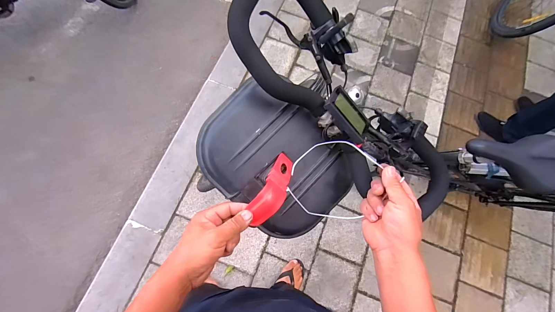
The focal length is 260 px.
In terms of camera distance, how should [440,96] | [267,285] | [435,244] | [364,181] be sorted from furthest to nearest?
[440,96] → [435,244] → [267,285] → [364,181]

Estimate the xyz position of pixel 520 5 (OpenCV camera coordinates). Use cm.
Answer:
(173.7, -107.7, 182.7)

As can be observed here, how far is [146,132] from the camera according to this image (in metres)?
1.648

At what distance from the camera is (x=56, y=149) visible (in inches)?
58.73

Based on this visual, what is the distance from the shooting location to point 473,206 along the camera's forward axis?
144.1 cm

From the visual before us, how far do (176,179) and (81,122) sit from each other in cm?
85.6

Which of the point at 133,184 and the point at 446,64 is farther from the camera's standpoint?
the point at 446,64

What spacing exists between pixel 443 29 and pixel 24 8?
114.06 inches

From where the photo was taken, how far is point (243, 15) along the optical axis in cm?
39.0

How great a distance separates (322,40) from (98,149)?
1.600m

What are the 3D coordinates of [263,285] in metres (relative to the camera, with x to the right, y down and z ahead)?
(-0.070, 0.630, 1.242)

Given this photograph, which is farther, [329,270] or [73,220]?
[73,220]

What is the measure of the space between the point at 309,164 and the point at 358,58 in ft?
4.600

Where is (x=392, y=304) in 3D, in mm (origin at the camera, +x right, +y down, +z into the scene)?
(165, 213, 366)

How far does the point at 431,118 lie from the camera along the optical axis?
1.594 metres

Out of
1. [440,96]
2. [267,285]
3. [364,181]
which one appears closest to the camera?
[364,181]

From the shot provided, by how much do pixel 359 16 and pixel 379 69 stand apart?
43.5 cm

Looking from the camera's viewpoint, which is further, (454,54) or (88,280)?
(454,54)

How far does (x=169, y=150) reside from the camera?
1426mm

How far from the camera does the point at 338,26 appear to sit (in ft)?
1.453

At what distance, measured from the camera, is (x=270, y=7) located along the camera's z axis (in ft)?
5.246

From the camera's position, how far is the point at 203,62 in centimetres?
179.4

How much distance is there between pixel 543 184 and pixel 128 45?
93.87 inches
